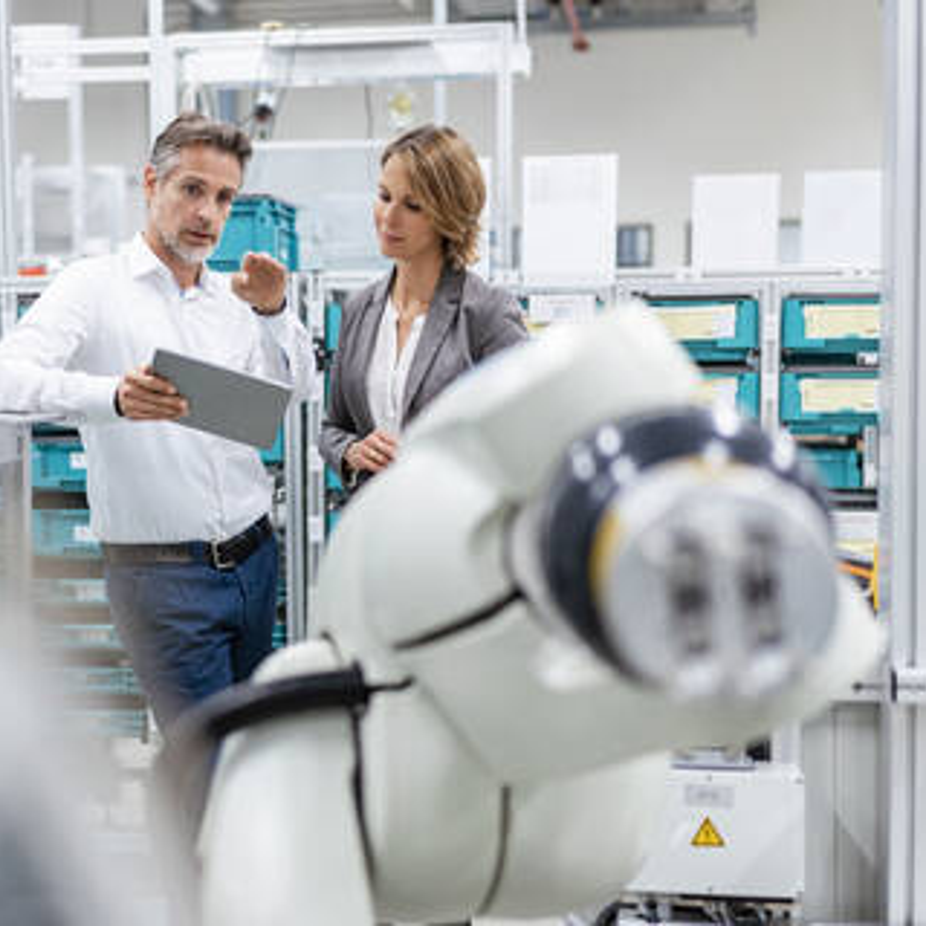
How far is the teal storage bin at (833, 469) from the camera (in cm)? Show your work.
Opposite edges: (803, 453), (859, 453)
Real size ≈ 17.0 cm
Size in the image = 859 - 803 = 56 px
Focal length ≈ 1340 px
Depth = focal length · real size / size in the image = 1340 · 17.0 / 56 = 406.8 cm
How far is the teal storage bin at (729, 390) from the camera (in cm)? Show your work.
Opposite edges: (705, 379), (759, 379)
Real size ≈ 16.1 cm
Size in the image = 759 - 705 = 54 px
Depth = focal length · real size / size in the image = 1340 · 16.1 / 54 = 399.5 cm
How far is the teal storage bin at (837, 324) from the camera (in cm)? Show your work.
Opposite edges: (781, 325), (881, 324)
Real size ≈ 29.1 cm
Size in the image = √((881 - 781)² + (325 - 324)²) = 100 px
Depth = focal length · real size / size in the image = 1340 · 29.1 / 100 = 389.9 cm
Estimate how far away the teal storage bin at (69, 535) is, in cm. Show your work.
Opposite edges: (32, 541), (98, 541)
Real size ≈ 11.1 cm
Size in the image = 98 - 32 = 66 px
Depth = focal length · real size / size in the image = 1340 · 11.1 / 66 = 225.4 cm
